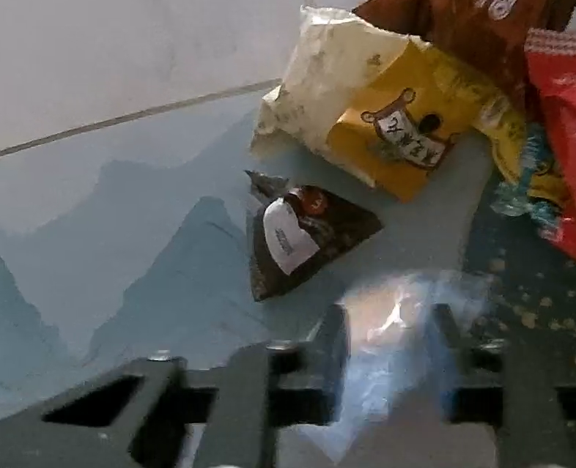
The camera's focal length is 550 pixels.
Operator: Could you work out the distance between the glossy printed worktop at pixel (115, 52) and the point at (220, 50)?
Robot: around 3 in
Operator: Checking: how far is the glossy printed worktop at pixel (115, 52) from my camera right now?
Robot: around 12 in
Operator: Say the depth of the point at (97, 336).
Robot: around 10 in
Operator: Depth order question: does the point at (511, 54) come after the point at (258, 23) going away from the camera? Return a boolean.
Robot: false
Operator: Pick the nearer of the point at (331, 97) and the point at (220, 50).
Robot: the point at (331, 97)
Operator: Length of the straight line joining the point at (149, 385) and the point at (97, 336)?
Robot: around 7 in
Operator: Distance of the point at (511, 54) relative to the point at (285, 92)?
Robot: around 4 in
